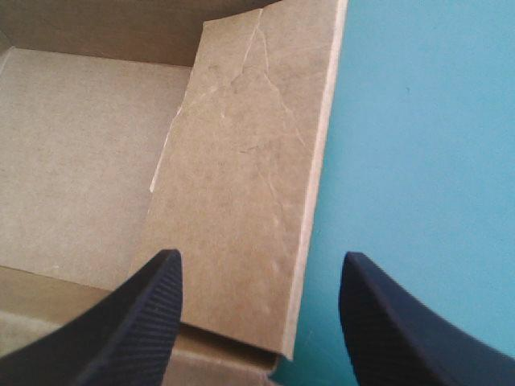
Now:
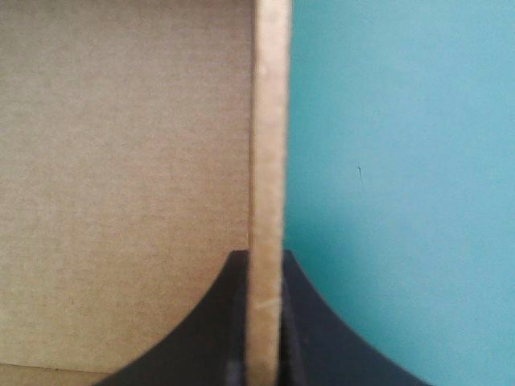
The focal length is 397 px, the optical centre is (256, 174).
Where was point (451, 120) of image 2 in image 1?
[512, 43]
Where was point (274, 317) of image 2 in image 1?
moved
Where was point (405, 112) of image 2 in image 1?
[461, 27]
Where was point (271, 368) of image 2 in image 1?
moved
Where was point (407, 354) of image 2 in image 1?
[441, 295]
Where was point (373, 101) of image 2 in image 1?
[425, 11]
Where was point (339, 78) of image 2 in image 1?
out of view
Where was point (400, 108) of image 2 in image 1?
[455, 23]
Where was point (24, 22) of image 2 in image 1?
out of view
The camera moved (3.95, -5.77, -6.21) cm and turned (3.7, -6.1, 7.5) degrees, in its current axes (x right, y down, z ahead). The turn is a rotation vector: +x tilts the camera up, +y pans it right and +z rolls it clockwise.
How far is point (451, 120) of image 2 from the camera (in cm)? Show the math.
Same point in image 1: (512, 43)
Lens distortion: small
Corrected for the turn = (512, 43) rotated by (-3.7, 6.1, -7.5) degrees = (550, 26)
Disparity in x = 550 - 451 = 99 px
Pixels from centre = 550 - 256 = 294 px
Depth = (focal length · move right - pixels from centre · move ahead) / disparity = (397 · 3.95 - 294 · (-6.21)) / 99 = (1568.15 - (-1825.74)) / 99 = 3393.89 / 99 = 34.3 cm
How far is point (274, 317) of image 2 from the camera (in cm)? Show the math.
Same point in image 1: it moved, so can't triangulate
Depth ≈ 7.4 cm
